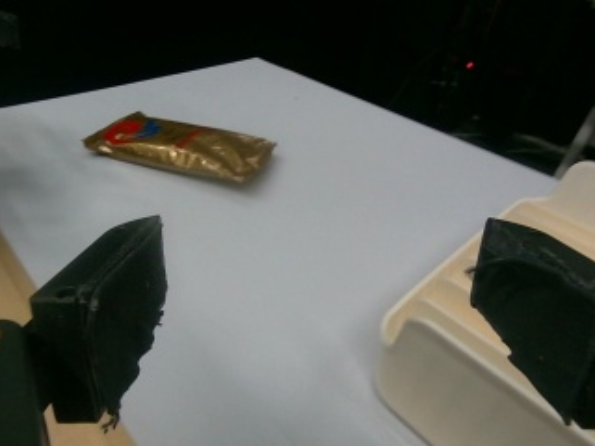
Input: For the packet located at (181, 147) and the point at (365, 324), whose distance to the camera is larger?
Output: The packet located at (181, 147)
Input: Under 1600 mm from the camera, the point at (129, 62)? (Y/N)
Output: Y
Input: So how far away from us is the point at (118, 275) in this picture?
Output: 74 mm
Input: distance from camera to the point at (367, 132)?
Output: 534 mm
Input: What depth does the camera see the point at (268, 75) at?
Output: 677 mm
